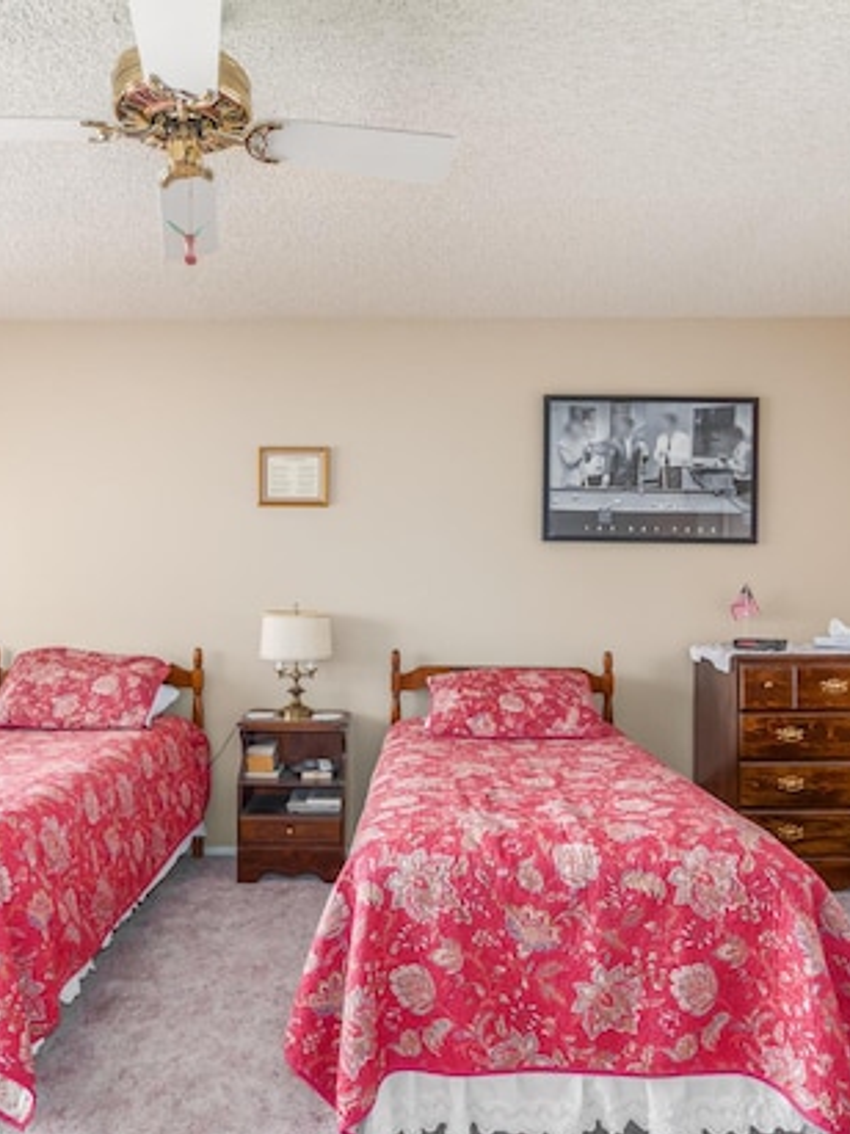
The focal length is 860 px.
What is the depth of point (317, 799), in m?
3.936
